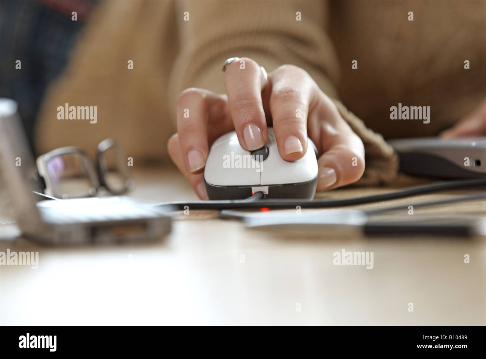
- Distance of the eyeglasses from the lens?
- 482 millimeters.
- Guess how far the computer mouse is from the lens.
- 337 millimeters.
